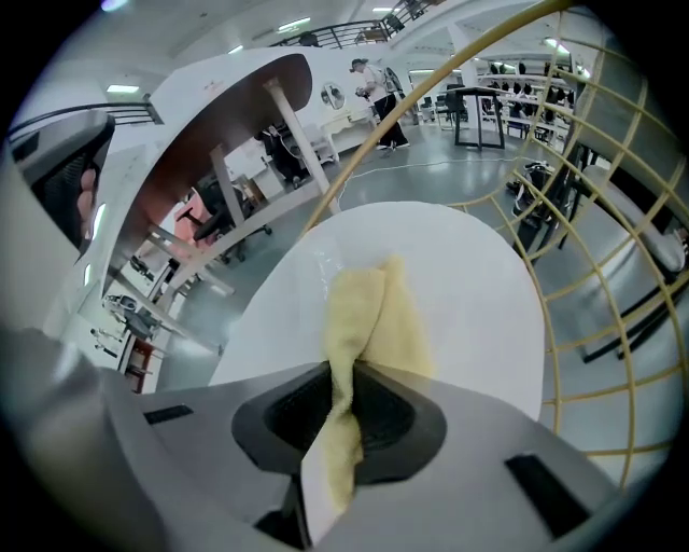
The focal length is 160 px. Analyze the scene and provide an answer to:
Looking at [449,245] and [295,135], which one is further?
[295,135]

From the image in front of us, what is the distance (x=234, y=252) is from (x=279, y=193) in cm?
175.0

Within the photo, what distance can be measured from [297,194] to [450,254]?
21.98 inches

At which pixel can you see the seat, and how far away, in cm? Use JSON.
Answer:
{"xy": [474, 281], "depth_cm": 10.9}

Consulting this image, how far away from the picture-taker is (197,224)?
133.5 cm

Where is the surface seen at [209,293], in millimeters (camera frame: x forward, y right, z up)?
(1357, -1359, -151)

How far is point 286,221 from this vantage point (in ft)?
5.327

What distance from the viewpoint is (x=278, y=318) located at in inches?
6.57

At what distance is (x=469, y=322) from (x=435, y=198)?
4.142 feet

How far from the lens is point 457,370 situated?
0.090 metres

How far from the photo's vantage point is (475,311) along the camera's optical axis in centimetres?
10.1

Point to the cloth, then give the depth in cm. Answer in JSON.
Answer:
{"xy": [371, 314], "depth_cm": 11.3}

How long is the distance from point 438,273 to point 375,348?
80 mm

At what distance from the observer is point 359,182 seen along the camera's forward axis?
5.442 feet

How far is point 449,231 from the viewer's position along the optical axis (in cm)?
13.4

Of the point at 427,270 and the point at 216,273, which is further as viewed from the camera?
the point at 216,273

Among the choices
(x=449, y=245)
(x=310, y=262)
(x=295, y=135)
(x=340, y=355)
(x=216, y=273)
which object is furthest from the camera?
(x=216, y=273)

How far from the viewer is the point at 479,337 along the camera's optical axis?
93 millimetres

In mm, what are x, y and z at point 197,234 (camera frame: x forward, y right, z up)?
(1295, -1501, 454)
